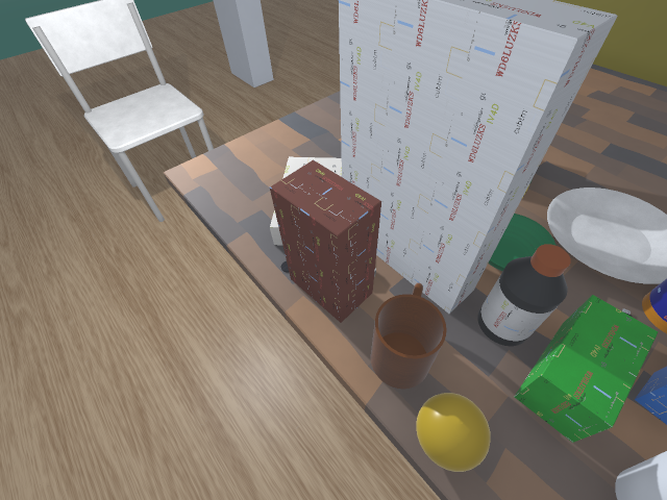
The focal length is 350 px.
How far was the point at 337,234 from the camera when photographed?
0.31 metres

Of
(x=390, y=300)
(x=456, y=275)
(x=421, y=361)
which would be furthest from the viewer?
(x=456, y=275)

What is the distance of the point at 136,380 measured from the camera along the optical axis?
1309 millimetres

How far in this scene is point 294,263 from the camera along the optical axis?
0.43m

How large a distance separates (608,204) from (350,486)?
1.04m

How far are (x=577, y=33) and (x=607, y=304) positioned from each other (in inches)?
11.43

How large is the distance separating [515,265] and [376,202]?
16.2 cm

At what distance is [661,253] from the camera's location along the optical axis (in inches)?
19.02

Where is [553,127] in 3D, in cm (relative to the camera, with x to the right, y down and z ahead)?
(16.9, -9.4, 26.6)

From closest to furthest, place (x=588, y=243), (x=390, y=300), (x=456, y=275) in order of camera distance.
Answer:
1. (x=390, y=300)
2. (x=456, y=275)
3. (x=588, y=243)

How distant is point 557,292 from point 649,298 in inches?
7.91

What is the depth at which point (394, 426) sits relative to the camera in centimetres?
36.6

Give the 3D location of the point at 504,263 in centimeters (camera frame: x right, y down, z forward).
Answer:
(24.0, 1.8, 48.7)

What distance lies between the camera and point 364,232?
34.7 centimetres

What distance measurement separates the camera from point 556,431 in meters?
0.36

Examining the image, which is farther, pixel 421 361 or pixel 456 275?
pixel 456 275

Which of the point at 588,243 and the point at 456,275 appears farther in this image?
the point at 588,243

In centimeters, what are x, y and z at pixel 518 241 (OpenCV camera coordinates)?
(27.1, -1.3, 50.9)

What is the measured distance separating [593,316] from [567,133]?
47.4 cm

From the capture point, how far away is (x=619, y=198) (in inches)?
21.31

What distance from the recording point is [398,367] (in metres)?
0.34

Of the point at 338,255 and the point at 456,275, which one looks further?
the point at 456,275

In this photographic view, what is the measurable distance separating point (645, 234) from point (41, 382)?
6.027 ft
